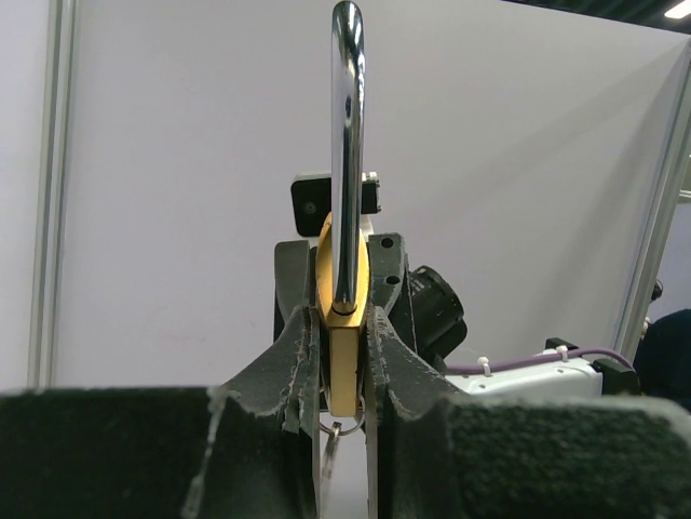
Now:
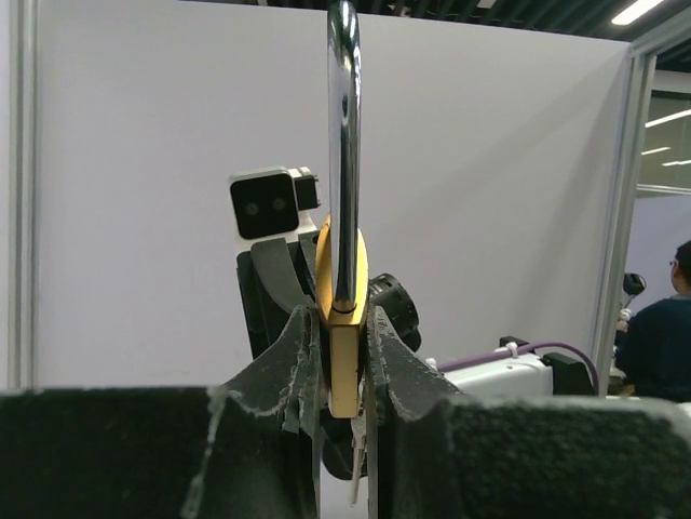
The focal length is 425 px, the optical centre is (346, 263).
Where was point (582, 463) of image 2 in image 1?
on the gripper
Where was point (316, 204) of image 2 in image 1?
moved
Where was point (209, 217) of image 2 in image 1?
[237, 187]
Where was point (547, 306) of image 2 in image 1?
[571, 306]
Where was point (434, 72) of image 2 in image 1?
[479, 55]
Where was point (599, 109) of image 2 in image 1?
[650, 106]
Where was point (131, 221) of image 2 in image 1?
[159, 184]
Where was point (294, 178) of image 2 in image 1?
moved
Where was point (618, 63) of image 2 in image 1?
[676, 55]
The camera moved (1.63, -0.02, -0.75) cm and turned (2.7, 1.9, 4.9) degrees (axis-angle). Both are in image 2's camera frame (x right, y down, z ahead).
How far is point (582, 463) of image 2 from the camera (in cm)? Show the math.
Match in image 1: it moves with the camera, so can't triangulate
Estimated depth ≈ 3.0 cm
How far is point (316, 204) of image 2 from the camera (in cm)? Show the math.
Match in image 1: it moved, so can't triangulate
Estimated depth ≈ 30.0 cm
